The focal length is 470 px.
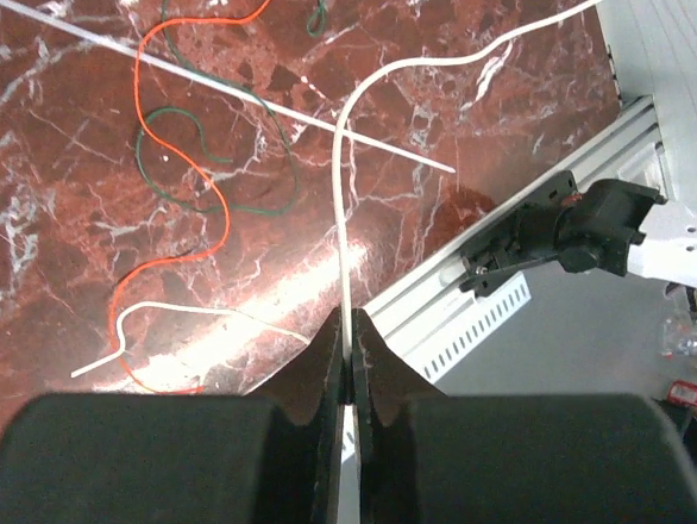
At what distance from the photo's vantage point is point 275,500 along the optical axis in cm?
3.9

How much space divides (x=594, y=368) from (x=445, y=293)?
12.07 inches

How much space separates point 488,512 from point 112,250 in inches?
14.91

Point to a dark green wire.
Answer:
(295,180)

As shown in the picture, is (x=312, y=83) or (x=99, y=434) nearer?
(x=99, y=434)

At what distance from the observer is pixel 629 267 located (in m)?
0.423

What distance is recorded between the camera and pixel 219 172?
0.387 m

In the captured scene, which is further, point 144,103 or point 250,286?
point 250,286

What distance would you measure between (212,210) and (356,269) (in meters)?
0.150

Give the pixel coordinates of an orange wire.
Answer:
(183, 156)

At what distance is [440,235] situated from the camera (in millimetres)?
504

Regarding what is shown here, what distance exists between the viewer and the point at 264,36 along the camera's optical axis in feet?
1.285

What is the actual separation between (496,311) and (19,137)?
0.488m

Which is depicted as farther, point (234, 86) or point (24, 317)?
point (234, 86)

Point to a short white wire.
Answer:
(182, 307)

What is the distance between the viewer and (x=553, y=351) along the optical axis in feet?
2.009

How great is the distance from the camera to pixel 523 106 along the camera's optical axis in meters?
0.541

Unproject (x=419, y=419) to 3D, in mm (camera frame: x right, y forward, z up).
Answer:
(5, 33, -11)

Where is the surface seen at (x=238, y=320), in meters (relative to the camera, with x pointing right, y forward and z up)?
(-0.097, 0.410, -0.052)

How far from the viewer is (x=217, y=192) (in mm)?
389
